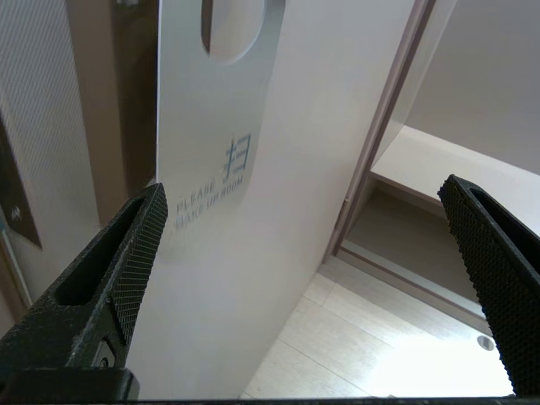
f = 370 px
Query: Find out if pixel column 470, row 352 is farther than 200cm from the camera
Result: No.
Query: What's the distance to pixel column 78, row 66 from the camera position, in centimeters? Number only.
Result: 17.0
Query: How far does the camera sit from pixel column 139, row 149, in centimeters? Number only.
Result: 19.5
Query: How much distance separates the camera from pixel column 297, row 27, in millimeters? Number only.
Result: 377
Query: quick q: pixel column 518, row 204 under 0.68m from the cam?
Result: No.
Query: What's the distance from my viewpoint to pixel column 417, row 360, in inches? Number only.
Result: 46.2
